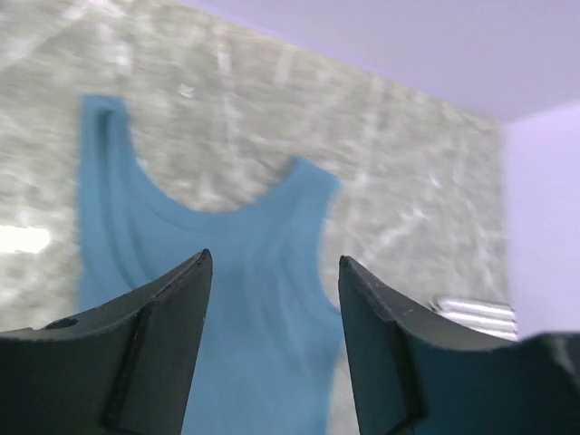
how far away is point column 546, row 187 from point column 132, row 285
Give it in cm.
69.3 centimeters

Which is closest to the camera between point column 546, row 187 and point column 43, row 190?
point column 43, row 190

closer to camera: point column 117, row 113 or point column 318, row 170?
point column 117, row 113

